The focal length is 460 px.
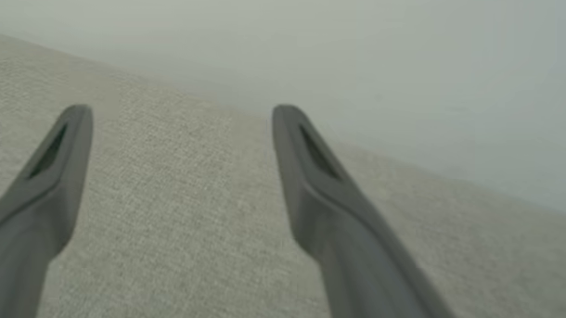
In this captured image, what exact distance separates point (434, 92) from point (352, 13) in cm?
11.1

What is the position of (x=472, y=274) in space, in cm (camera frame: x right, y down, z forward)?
(8.3, 5.1, 23.4)

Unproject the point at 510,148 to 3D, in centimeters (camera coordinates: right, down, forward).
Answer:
(21.4, -1.3, 49.1)

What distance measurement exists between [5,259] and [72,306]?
0.098 meters

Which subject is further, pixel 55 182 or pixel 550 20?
pixel 550 20

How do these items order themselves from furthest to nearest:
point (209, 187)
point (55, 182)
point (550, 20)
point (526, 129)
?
1. point (526, 129)
2. point (550, 20)
3. point (209, 187)
4. point (55, 182)

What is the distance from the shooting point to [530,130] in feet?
1.571

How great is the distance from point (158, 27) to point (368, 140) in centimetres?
26.7

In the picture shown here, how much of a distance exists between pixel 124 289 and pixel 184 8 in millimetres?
386

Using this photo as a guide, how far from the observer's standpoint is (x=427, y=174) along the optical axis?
1.033 ft

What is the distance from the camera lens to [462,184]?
31.7 cm

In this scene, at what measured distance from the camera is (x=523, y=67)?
451 millimetres

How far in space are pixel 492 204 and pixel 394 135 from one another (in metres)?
0.212

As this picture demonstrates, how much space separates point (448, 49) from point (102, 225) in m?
0.376

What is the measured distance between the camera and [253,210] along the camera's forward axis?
226mm

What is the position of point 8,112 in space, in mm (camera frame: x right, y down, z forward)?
(-158, -25, 235)

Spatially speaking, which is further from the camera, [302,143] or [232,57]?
[232,57]

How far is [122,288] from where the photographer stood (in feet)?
0.546

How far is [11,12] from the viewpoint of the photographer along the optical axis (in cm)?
53.1

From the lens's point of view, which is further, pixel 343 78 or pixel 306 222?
pixel 343 78

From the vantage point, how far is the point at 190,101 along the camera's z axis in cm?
31.5

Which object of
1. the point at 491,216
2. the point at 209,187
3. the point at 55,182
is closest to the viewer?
the point at 55,182

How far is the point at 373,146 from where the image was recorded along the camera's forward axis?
51.7 cm
